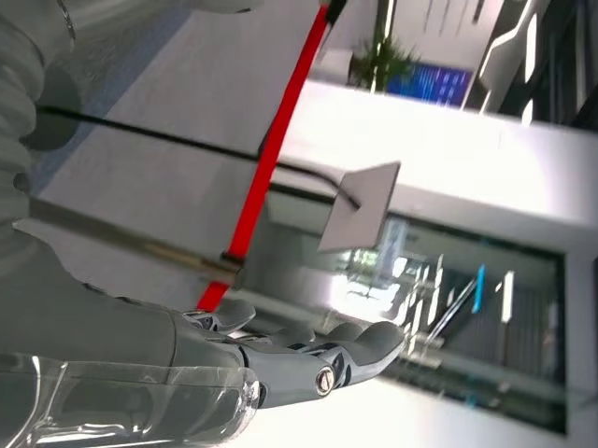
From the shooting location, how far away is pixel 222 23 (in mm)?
2371

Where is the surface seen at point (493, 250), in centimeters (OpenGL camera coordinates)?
(161.4, -22.2, -329.8)

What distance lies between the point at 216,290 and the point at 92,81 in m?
1.107

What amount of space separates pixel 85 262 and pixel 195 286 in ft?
3.926

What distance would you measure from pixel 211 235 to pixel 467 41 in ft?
20.320

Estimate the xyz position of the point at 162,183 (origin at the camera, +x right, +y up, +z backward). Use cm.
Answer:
(-75.8, 22.5, -223.6)

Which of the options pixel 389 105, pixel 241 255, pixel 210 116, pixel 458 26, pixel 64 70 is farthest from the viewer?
pixel 458 26

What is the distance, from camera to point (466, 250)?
3.434m

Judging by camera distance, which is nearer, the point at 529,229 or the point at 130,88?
the point at 130,88

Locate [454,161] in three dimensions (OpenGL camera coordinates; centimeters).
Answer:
(120.8, 48.8, -310.7)

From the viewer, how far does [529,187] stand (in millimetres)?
2924

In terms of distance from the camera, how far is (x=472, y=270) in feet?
11.480

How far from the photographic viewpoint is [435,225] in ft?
10.966

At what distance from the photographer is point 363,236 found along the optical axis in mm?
1154

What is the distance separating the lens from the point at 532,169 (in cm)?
300.7

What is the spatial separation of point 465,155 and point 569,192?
2.525 feet

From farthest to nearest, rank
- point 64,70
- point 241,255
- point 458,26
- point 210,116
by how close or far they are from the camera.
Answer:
1. point 458,26
2. point 210,116
3. point 64,70
4. point 241,255

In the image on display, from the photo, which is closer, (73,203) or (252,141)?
(73,203)

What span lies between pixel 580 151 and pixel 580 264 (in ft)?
2.860

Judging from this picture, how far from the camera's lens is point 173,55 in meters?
2.017

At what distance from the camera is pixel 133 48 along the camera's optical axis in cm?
173.2

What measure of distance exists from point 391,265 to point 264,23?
2279mm

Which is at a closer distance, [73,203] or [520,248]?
[73,203]
